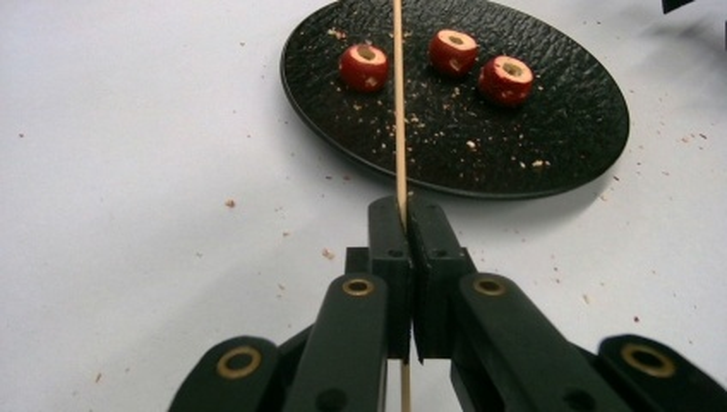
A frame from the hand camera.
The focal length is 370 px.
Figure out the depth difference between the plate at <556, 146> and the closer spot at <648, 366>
14.7 cm
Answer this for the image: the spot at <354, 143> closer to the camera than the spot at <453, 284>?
no
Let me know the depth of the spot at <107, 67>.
23.6 cm
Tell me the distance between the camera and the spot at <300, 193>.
18.7 cm
